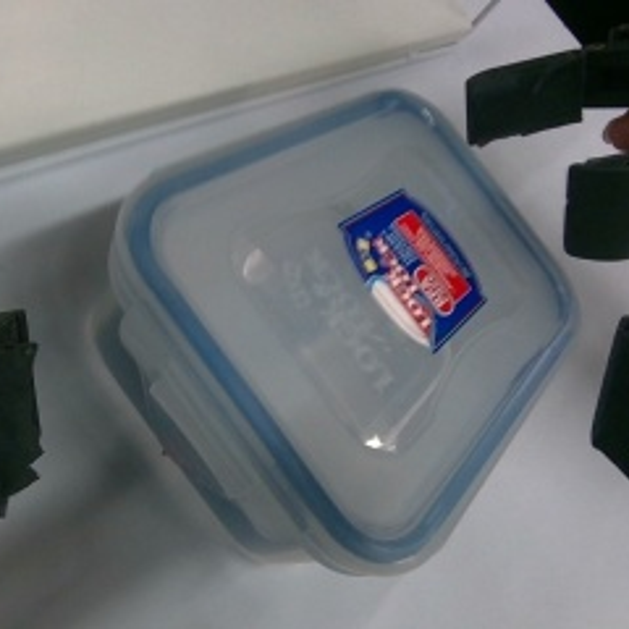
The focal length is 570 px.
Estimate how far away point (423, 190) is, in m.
0.152
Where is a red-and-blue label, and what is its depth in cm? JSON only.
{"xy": [415, 268], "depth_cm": 13.6}
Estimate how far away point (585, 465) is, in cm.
22.3
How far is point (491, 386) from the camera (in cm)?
13.5
